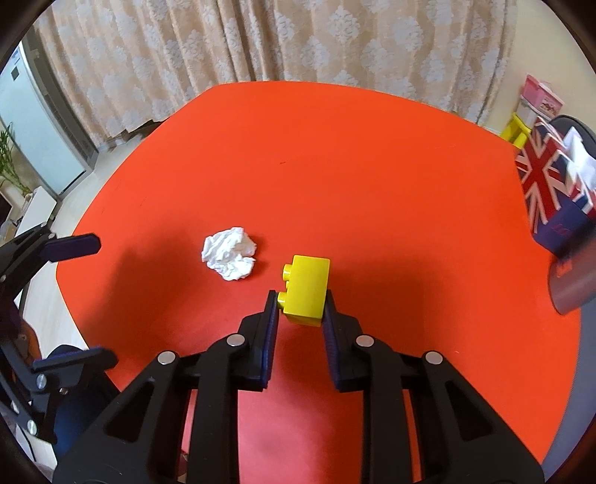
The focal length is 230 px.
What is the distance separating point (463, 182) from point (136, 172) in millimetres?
450

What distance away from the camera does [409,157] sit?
0.233m

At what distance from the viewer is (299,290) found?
0.111 metres

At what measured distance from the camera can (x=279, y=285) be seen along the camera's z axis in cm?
17.4

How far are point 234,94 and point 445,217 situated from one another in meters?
0.413

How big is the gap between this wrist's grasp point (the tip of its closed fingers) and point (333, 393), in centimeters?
7.1

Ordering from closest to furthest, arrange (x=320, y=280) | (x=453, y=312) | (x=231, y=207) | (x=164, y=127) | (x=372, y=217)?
(x=320, y=280) < (x=453, y=312) < (x=372, y=217) < (x=231, y=207) < (x=164, y=127)

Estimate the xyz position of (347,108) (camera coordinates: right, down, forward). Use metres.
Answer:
(0.074, -0.198, 0.296)

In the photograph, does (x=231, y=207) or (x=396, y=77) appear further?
(x=396, y=77)

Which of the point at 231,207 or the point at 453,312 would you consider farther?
the point at 231,207

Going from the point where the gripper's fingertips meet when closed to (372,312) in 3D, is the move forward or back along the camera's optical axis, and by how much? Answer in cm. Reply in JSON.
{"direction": "forward", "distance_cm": 2.7}

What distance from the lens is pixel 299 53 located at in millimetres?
768

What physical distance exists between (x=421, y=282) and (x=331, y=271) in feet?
0.245

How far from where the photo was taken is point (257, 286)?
0.176 m

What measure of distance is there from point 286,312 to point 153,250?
0.176 metres

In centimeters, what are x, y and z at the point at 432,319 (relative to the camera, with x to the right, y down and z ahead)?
(10.3, 6.0, 14.7)

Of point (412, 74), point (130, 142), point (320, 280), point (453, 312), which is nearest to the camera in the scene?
point (320, 280)

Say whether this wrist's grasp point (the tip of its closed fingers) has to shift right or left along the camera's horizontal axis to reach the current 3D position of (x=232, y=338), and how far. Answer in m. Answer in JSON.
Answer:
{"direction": "left", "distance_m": 0.026}

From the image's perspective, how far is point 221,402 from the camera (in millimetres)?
50

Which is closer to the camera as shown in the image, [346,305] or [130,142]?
[346,305]

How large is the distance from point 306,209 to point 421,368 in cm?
16.7

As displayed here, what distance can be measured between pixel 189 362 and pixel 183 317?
0.112 meters

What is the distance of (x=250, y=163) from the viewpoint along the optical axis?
0.820ft

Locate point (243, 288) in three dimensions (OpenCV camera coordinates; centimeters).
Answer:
(-4.4, 3.7, 17.6)

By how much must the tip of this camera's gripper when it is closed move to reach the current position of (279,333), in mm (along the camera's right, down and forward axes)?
(-14, 30, 27)

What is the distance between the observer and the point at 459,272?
0.529 ft

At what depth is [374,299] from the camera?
161mm
